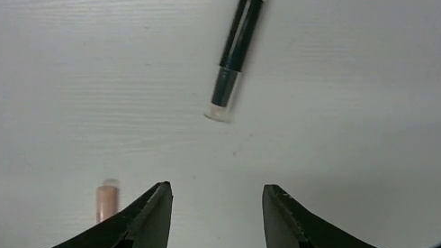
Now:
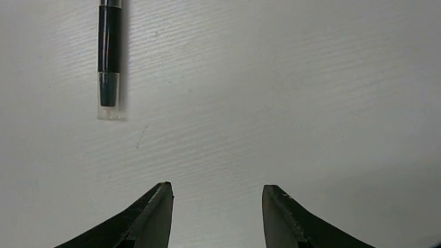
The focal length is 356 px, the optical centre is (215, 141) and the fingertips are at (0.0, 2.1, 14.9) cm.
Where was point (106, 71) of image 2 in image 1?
[228, 67]
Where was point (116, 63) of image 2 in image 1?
[241, 59]
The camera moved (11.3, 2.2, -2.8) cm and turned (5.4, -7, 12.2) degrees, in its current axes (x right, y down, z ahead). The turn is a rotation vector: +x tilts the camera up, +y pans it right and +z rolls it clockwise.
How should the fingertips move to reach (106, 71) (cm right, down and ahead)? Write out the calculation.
Same point in image 1: (228, 67)
Lens distortion: small
With the camera's turn undone = (228, 67) rotated by (-5.4, 7, -12.2) degrees = (259, 95)
Shift in x = 259 − 106 = 153 px
Pixels from centre = 259 − 215 = 44 px
Depth = (focal length × move right − pixels from centre × move ahead) / shift = (356 × 11.3 − 44 × (-2.8)) / 153 = (4022.8 − (-123.2)) / 153 = 4146 / 153 = 27.1 cm
Right of the camera = (x − centre x) × depth / focal length = (106 − 215) × 27.1 / 356 = -8.3 cm
Down from the camera = (y − centre y) × depth / focal length = (71 − 141) × 27.1 / 356 = -5.3 cm
From the fingertips = (right, down, depth) − fingertips = (-8.3, -5.3, 27.1) − (0.0, 2.1, 14.9) = (-8.3, -7.4, 12.2) cm
Between the fingers? no
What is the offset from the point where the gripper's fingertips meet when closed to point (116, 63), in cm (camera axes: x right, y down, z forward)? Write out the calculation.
Same point in image 1: (241, 59)
Lens distortion: small
With the camera's turn undone = (241, 59) rotated by (-5.4, 7, -12.2) degrees = (270, 84)
Shift in x = 270 − 116 = 154 px
Pixels from centre = 270 − 215 = 55 px
Depth = (focal length × move right − pixels from centre × move ahead) / shift = (356 × 11.3 − 55 × (-2.8)) / 154 = (4022.8 − (-154)) / 154 = 4176.8 / 154 = 27.1 cm
Right of the camera = (x − centre x) × depth / focal length = (116 − 215) × 27.1 / 356 = -7.5 cm
Down from the camera = (y − centre y) × depth / focal length = (63 − 141) × 27.1 / 356 = -5.9 cm
From the fingertips = (right, down, depth) − fingertips = (-7.5, -5.9, 27.1) − (0.0, 2.1, 14.9) = (-7.5, -8.0, 12.2) cm
Between the fingers? no
